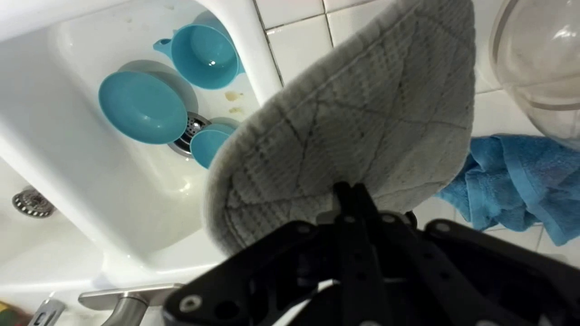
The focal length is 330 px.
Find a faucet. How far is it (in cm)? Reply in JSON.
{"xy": [129, 301], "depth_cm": 61.2}
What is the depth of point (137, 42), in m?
0.51
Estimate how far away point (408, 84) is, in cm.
14.7
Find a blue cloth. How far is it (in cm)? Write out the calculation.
Pixel: (514, 188)
Endpoints: (505, 226), (523, 136)
Apparent span = √((523 - 505)² + (226 - 136)²) = 92 px
Real span ≈ 10.6 cm
Distance = focal length × real span / apparent span = 330 × 10.6 / 92 = 38.0 cm
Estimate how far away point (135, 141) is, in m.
0.65
